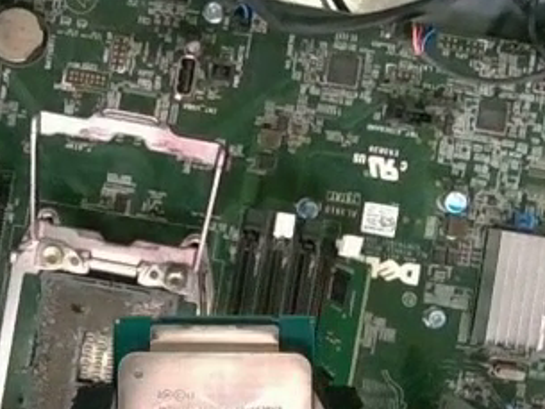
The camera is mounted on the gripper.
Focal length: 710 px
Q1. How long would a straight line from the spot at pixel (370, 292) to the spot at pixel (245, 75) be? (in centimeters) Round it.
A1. Looks like 9 cm.

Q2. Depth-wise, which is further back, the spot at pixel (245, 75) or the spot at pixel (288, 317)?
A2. The more distant is the spot at pixel (245, 75).

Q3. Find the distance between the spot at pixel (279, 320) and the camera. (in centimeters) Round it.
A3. The spot at pixel (279, 320) sits about 17 cm away.

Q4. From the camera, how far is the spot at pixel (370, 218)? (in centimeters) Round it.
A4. Close to 27 cm.

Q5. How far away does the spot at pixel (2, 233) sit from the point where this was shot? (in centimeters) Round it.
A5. It's 26 cm away.

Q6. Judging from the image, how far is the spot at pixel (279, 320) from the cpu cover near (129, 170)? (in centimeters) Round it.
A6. Just about 11 cm.

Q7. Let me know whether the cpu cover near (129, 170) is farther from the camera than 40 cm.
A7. no

